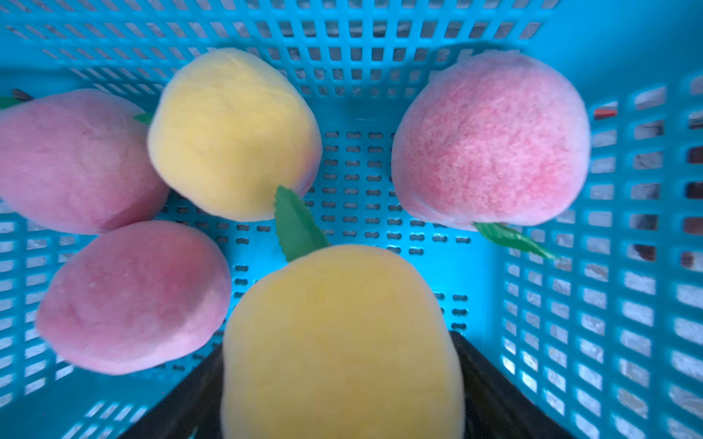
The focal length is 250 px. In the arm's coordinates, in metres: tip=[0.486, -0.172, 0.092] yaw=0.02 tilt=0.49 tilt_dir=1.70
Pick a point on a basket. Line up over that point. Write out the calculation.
Basket: at (587, 326)
Going straight down, the gripper lands at: (352, 289)
Offset right in the image: about 0.104 m
Offset up in the image: about 0.001 m
Image right, in the arm's axes = (cos(yaw), sin(yaw)) = (cos(0.02), sin(0.02)) = (1.000, 0.020)
Image up, in the arm's axes = (-sin(yaw), cos(yaw)) = (-0.020, 1.000)
Move = offset right * image right + offset up * image up = 0.104 * (1.000, 0.020) + 0.001 * (-0.020, 1.000) = (0.104, 0.003) m
New position = tip + move = (0.486, -0.172) + (0.104, 0.003) = (0.590, -0.169) m
Length of the move = sqrt(0.104^2 + 0.003^2) = 0.104 m
Already lined up (within 0.02 m)? 0.104 >= 0.02, so no
